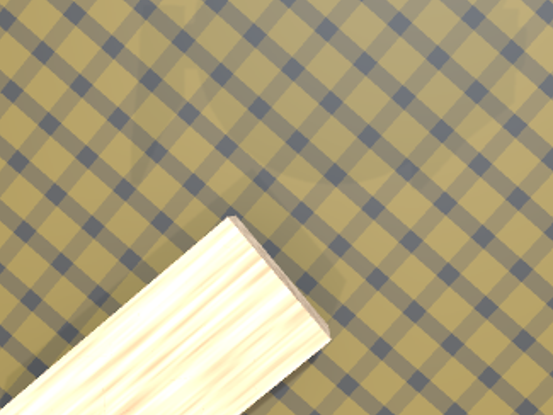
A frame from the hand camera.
Along the viewing direction, how far away is the block at pixel (148, 385)? Answer: Around 217 millimeters.
What's the depth of pixel (313, 414) in this frame? Answer: Approximately 241 millimeters.
Is the separation between pixel (247, 39) and the camera under 120 millimeters? Answer: no
Looking at this photo, what's the depth of pixel (45, 125)? Answer: Depth: 243 millimeters.
So how far away from us is pixel (281, 356) in this picture? Answer: Somewhere near 216 millimeters.
